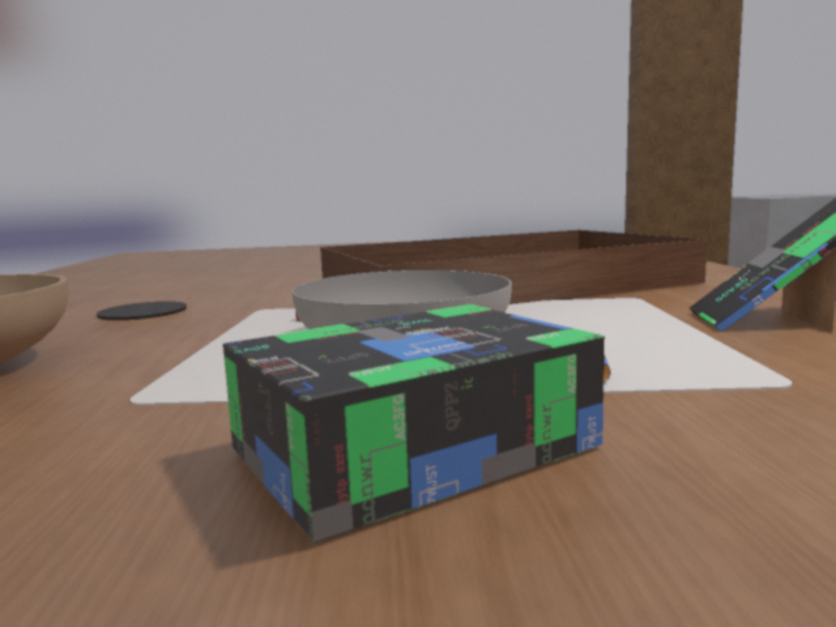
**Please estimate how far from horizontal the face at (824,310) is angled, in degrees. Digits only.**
90

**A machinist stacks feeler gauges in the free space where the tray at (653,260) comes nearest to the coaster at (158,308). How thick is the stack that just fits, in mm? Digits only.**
165

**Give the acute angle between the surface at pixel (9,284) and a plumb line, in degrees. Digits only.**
5

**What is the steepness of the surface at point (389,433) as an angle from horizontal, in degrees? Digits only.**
90

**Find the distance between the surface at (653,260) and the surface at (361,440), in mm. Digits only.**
552

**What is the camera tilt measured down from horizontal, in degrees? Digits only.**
11

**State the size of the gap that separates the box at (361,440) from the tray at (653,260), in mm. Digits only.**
228

